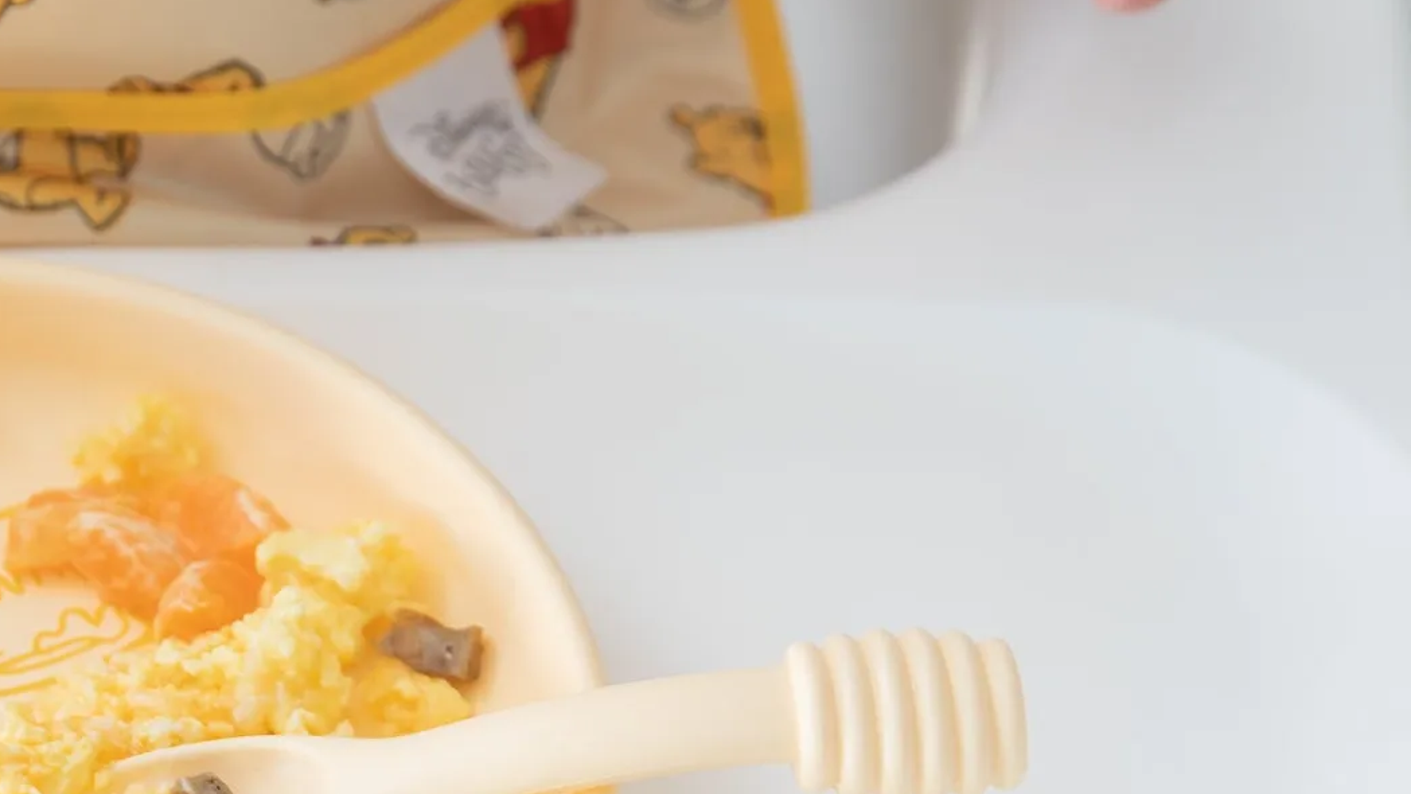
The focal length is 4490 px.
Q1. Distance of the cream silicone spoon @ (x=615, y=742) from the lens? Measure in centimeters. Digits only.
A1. 55.3

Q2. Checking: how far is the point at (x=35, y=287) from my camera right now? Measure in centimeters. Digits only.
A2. 62.4

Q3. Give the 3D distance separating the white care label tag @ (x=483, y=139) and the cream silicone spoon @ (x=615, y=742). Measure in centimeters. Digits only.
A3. 20.8

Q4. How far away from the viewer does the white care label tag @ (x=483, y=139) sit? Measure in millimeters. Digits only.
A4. 734

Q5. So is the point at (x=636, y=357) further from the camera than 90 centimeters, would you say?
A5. No.

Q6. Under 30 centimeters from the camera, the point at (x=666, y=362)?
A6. No.

